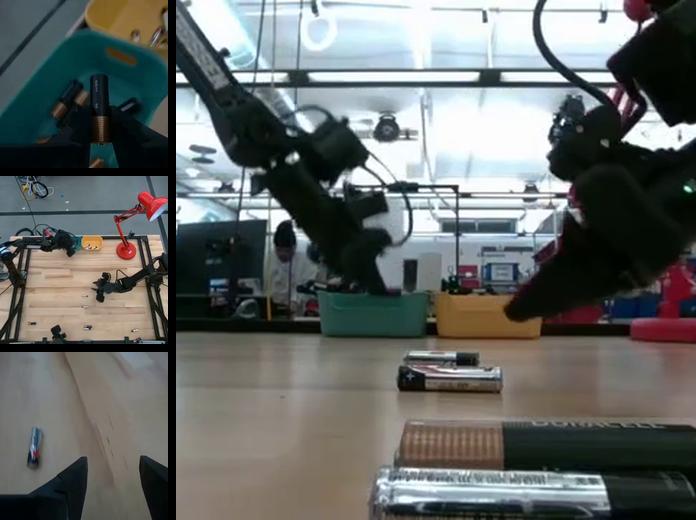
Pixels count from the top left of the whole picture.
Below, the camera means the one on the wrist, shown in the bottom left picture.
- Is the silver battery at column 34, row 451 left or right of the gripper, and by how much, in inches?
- For the silver battery at column 34, row 451: 2.7 inches left.
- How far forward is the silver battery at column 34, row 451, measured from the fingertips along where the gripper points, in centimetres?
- 3.2 centimetres forward.
